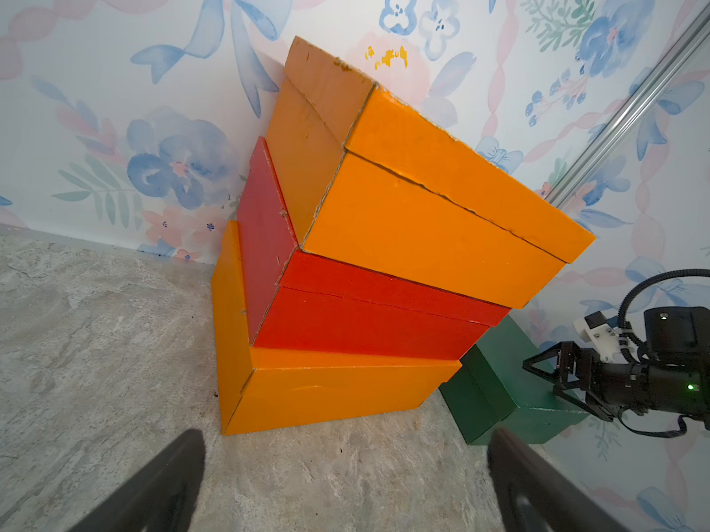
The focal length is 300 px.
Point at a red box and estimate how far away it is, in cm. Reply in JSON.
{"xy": [321, 303], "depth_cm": 28.2}
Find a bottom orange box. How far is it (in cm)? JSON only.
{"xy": [279, 386], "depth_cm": 31.0}
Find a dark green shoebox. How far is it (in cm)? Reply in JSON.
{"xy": [492, 394], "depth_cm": 49.3}
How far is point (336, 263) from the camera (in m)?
0.251
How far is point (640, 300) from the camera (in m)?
0.616
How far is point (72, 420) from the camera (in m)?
0.278
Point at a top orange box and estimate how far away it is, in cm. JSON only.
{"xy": [400, 205], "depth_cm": 23.1}
